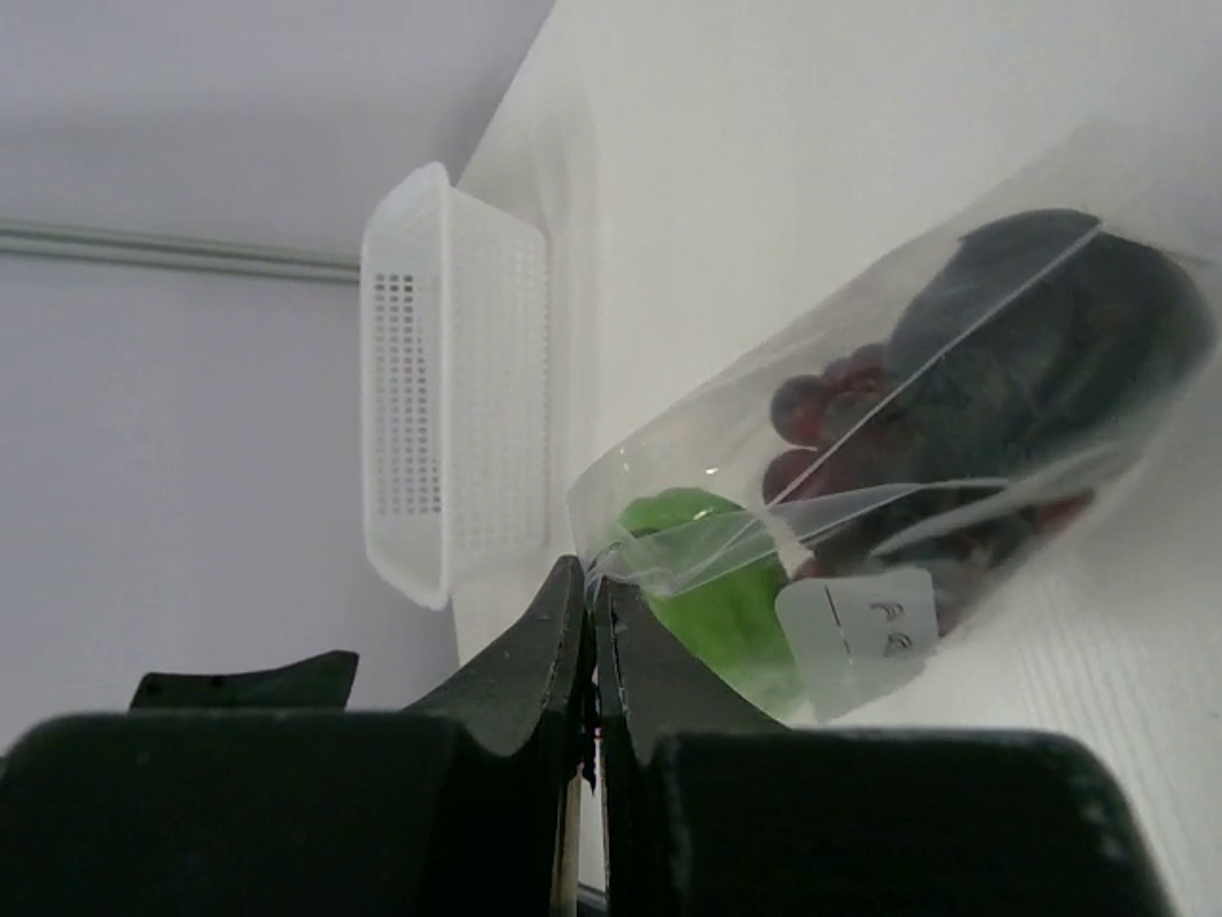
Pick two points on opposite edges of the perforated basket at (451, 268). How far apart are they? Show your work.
Actual size ≈ 29.3 cm
Edge pixels: (454, 190), (454, 585)
Apparent size = 585 - 190 = 395 px
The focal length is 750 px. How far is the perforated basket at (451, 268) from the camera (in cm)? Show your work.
Depth = focal length * actual size / apparent size = 750 * 29.3 / 395 = 55.6 cm
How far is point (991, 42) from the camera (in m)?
0.291
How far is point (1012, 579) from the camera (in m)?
0.290
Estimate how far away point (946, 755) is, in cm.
3.3
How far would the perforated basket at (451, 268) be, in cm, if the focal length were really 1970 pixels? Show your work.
Depth = focal length * actual size / apparent size = 1970 * 29.3 / 395 = 146.1 cm
